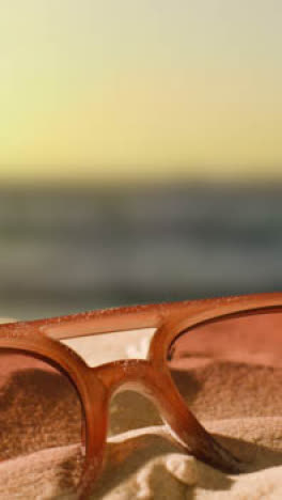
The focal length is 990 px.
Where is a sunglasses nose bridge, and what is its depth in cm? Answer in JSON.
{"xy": [124, 375], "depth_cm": 29.1}
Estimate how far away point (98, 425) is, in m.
0.284
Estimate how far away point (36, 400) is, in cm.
31.2
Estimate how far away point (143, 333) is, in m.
0.333
